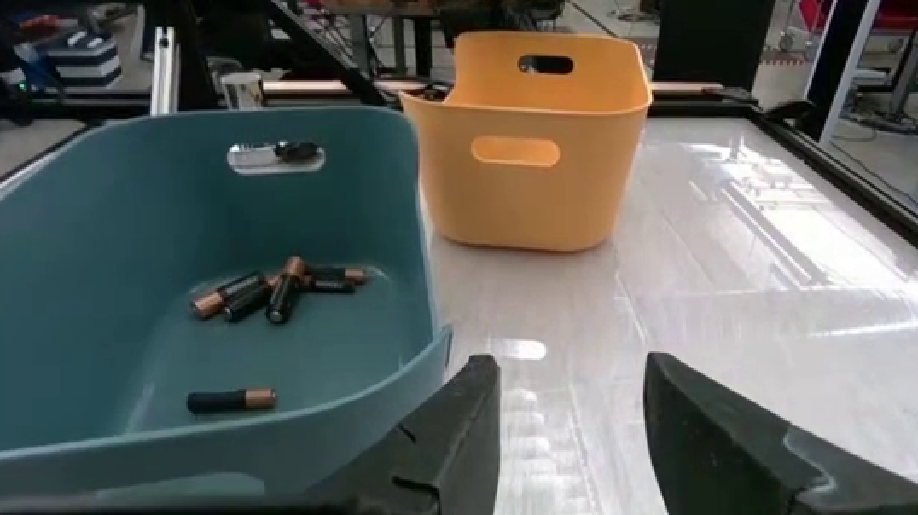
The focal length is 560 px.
Work out how much the end effector should move sideways and vertically to point at the dark battery at (238, 399). Report lengths in centimeters. Return JSON. Use signs: + is right and down. Answer: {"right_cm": -16.7, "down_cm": 10.3}
After going 10 centimeters forward, am I still short of the blue bin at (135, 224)? Return JSON. Answer: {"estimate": true}
Where is the blue bin left-right relative to the gripper fingers, and how far? Report lengths in centimeters. Return JSON. Use signs: + is right. Answer: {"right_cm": -25.0}
What's the range from the camera to the dark battery at (238, 399)? Report lengths in centimeters. Return JSON. Answer: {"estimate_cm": 30.0}
